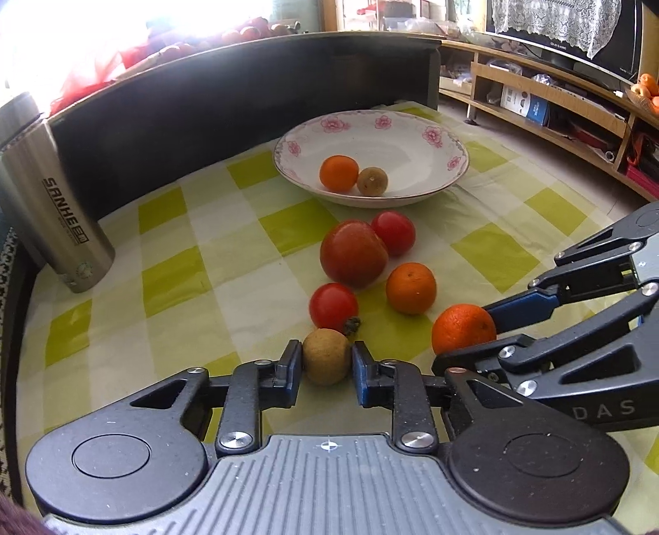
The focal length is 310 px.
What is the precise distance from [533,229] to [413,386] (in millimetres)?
224

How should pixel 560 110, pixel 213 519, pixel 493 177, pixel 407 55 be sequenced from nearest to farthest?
1. pixel 213 519
2. pixel 493 177
3. pixel 407 55
4. pixel 560 110

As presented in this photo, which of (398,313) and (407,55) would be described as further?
(407,55)

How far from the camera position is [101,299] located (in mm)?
215

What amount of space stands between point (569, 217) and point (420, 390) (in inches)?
10.87

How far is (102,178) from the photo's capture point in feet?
0.874

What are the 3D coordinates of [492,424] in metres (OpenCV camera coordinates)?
(0.039, 0.035, 0.060)

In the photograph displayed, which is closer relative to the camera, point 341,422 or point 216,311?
point 341,422

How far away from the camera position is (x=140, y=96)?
9.13 inches

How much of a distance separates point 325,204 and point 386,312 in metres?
0.124

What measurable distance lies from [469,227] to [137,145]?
345mm

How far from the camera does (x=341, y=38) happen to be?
296 millimetres

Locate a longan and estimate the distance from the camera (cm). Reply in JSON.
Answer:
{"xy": [325, 356], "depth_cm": 14.3}

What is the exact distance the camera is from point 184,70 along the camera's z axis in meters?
0.239

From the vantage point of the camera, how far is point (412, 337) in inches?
7.05

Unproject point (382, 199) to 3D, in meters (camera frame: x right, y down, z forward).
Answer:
(0.038, -0.055, 0.211)

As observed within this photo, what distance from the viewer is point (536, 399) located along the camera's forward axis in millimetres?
71

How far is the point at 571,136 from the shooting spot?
86.9cm
